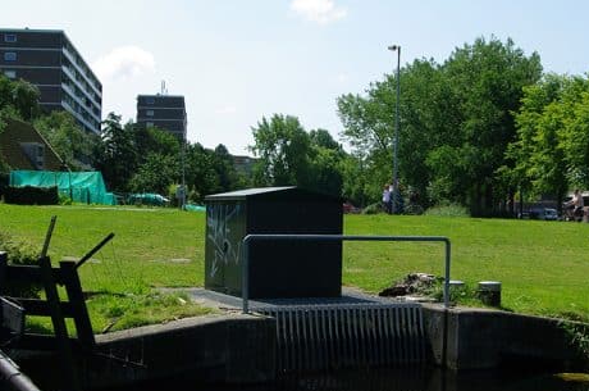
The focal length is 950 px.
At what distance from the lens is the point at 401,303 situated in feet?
42.3

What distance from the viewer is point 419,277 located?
14822mm

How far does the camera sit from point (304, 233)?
12.4m

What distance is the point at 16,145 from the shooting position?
245 ft

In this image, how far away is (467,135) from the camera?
73424 mm

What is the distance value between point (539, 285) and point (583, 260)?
18.8 feet

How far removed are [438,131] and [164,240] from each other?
6059cm

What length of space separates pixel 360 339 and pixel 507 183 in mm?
59918

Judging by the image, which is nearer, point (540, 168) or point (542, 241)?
point (542, 241)

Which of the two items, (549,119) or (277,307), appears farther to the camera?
(549,119)

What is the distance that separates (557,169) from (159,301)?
171ft

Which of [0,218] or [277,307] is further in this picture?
[0,218]

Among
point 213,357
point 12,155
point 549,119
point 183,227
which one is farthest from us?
point 12,155

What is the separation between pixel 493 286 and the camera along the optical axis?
13.3 meters

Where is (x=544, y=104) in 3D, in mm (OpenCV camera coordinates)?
(17190, -6210, 66053)

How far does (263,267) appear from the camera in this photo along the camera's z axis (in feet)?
41.3

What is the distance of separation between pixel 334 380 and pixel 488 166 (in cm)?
6229

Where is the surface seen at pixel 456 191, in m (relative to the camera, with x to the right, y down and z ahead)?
(12.34, -0.26, 72.93)

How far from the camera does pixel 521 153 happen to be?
66.7 meters

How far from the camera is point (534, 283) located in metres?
17.2

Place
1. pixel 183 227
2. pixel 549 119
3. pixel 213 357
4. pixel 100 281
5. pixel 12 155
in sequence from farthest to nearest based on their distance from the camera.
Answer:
pixel 12 155
pixel 549 119
pixel 183 227
pixel 100 281
pixel 213 357

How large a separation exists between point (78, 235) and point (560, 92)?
161 ft

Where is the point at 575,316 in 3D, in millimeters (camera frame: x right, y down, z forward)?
(3972, 1708, 13484)
